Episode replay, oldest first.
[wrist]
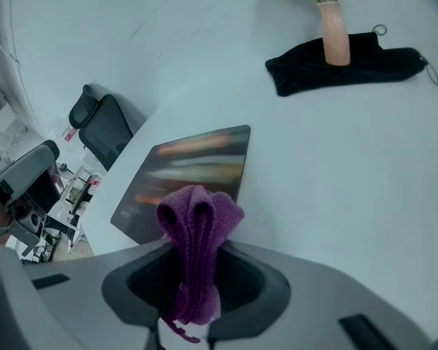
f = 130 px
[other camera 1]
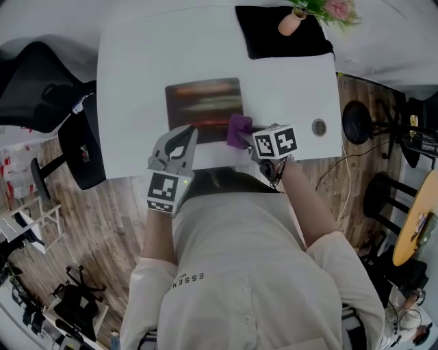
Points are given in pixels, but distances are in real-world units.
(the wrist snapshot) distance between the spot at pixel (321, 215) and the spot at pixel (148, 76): 68.3 cm
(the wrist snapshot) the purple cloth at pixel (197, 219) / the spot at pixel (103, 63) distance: 80.6 cm
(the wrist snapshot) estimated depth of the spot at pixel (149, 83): 47.2 cm
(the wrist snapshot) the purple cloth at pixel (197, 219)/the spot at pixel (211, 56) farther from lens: the spot at pixel (211, 56)
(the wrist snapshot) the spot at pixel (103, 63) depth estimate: 38.1 cm
